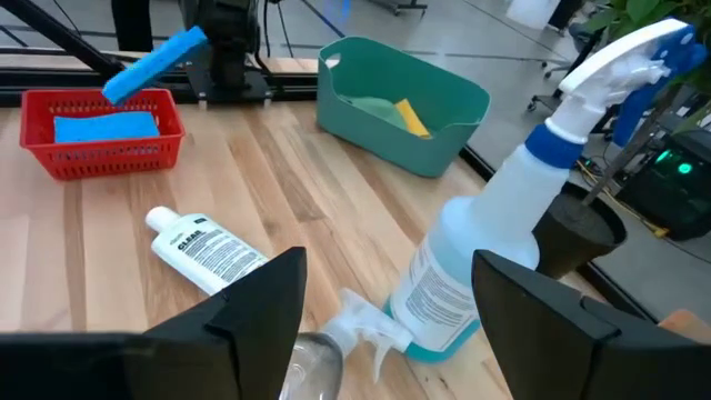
After a vertical flip (top swapped with bottom), which half of the image would the red basket at 87,159 be in, left or right?
(A) right (B) left
-> B
If I want to set a napkin beside the spray bottle at 487,221 on the side away from the white bottle at 208,255, which side of the spray bottle at 487,221 is that in the image, right or left?
(A) left (B) right
-> B
If the spray bottle at 487,221 were knocked directly away from the white bottle at 208,255, would it slide toward the left or right edge of the picture?
(A) left (B) right
-> B
